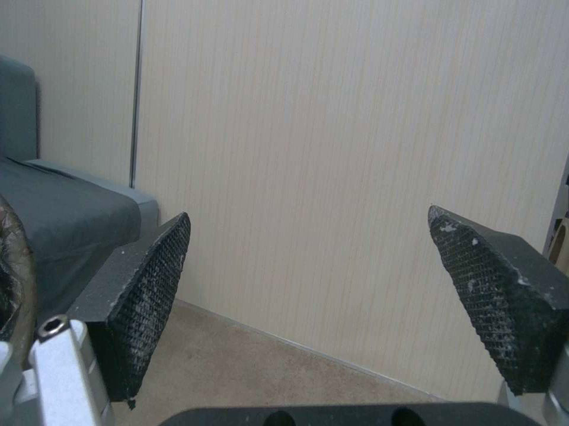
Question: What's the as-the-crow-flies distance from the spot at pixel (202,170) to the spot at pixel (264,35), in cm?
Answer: about 37.4 cm

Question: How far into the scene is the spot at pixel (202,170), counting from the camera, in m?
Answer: about 0.950 m

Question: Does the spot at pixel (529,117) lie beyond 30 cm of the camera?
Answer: yes

